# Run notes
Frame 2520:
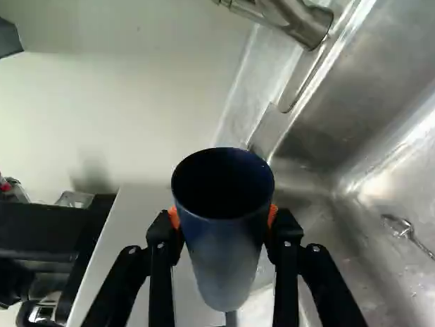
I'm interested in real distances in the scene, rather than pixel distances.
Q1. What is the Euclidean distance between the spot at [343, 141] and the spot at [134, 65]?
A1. About 18.1 inches, straight-line.

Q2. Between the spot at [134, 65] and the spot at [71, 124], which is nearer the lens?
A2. That would be the spot at [134, 65].

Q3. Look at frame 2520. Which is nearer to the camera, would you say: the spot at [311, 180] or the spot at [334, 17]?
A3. Should be the spot at [334, 17].

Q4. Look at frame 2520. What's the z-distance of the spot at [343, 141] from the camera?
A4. Looks like 12.9 inches.

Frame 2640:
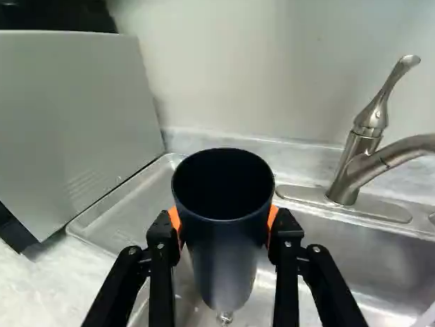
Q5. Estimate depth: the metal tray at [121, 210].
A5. I'd say 15.1 inches.

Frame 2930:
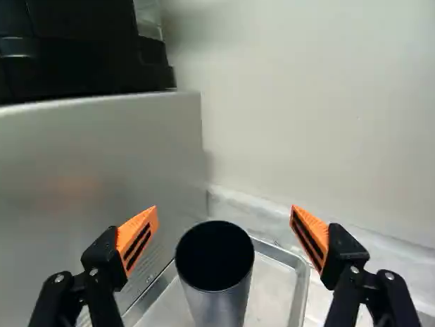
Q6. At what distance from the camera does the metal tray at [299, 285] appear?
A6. Estimated at 11.2 inches.

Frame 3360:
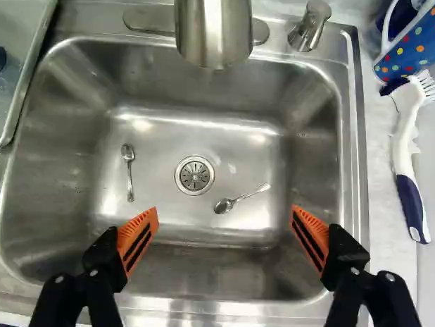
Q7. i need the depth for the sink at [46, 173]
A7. Looks like 12.7 inches.

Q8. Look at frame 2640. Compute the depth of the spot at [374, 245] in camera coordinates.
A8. 12.3 inches from the camera.

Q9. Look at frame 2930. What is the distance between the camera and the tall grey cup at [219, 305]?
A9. Depth: 6.2 inches.

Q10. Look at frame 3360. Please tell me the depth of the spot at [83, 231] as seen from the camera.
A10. Approximately 16.0 inches.

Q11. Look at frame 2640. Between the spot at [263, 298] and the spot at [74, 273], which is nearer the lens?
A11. The spot at [74, 273], by the look of it.

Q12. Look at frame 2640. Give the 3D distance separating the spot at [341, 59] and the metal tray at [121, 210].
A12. The distance is about 22.1 inches.

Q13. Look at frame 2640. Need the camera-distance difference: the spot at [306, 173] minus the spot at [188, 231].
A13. Something like 12.8 inches.

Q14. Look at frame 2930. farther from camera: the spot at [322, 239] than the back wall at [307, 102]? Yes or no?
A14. no

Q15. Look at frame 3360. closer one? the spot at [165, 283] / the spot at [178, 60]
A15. Looks like the spot at [165, 283].

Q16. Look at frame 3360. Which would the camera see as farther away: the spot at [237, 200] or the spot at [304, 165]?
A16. The spot at [237, 200] lies farther out.

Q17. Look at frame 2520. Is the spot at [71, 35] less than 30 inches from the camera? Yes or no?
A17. yes

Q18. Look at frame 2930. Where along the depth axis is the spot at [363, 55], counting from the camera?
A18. Close to 8.8 inches.

